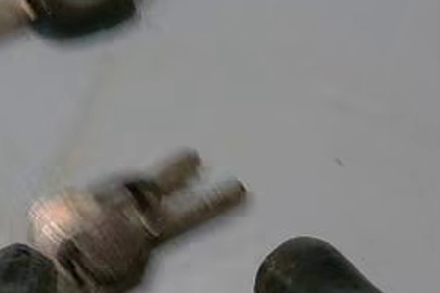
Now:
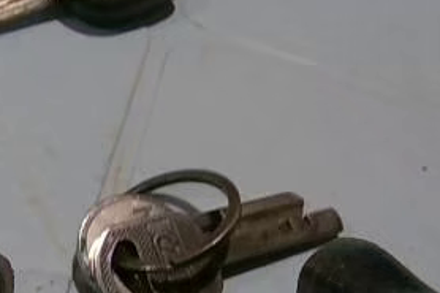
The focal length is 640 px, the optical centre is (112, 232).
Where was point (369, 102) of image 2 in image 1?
[302, 97]
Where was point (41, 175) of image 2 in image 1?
[3, 169]
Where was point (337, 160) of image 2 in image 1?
[261, 153]
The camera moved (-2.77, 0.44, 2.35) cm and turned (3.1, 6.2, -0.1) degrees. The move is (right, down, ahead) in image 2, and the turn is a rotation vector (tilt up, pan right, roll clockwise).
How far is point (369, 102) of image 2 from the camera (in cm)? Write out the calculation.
Same point in image 1: (302, 97)
Lens distortion: small
Corrected for the turn = (302, 97) rotated by (-3.1, -6.2, 0.1) degrees = (227, 136)
Disparity in x = 227 - 369 = -142 px
Pixels from centre = 227 - 112 = 115 px
Depth = (focal length · move right - pixels from centre · move ahead) / disparity = (640 · (-2.77) - 115 · 2.35) / (-142) = (-1772.8 - 270.25) / (-142) = -2043.05 / (-142) = 14.4 cm
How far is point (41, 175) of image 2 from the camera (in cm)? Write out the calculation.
Same point in image 1: (3, 169)
Lens distortion: small
Corrected for the turn = (3, 169) rotated by (-3.1, -6.2, 0.1) degrees = (-69, 202)
Disparity in x = -69 - 41 = -110 px
Pixels from centre = -69 - 112 = -181 px
Depth = (focal length · move right - pixels from centre · move ahead) / disparity = (640 · (-2.77) - (-181) · 2.35) / (-110) = (-1772.8 - (-425.35)) / (-110) = -1347.45 / (-110) = 12.2 cm
